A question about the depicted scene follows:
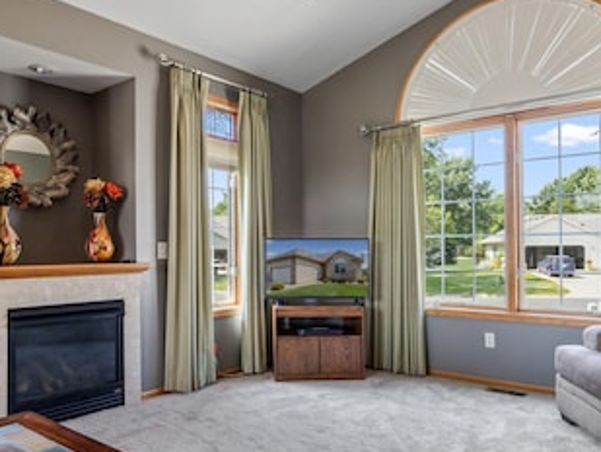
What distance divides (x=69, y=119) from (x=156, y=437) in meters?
2.49

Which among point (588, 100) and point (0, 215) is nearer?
point (0, 215)

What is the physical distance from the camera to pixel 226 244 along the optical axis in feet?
15.6

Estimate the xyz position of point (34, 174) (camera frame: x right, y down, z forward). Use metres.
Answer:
(-1.99, -0.38, 3.81)

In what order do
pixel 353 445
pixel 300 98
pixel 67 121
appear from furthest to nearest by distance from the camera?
pixel 300 98 → pixel 67 121 → pixel 353 445

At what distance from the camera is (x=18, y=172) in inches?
128

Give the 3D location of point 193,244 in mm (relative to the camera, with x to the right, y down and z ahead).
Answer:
(-844, 150, 4051)

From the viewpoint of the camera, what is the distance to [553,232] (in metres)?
4.34

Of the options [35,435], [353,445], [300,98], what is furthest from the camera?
[300,98]

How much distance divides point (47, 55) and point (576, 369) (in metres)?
3.75

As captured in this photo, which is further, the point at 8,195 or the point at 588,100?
the point at 588,100

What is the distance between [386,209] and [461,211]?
24.8 inches

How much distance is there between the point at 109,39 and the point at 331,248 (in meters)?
2.37

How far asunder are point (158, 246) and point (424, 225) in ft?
7.61

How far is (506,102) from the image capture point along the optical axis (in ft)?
14.5

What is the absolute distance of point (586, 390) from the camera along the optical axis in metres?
3.13

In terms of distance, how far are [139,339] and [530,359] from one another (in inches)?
117

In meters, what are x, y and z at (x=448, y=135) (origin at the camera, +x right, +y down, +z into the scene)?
(1.25, -0.77, 4.81)

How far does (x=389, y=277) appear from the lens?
15.7ft

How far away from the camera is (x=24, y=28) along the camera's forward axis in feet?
10.3

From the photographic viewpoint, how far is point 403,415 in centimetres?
349

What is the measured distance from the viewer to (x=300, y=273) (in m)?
4.57

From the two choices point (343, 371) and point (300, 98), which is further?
point (300, 98)
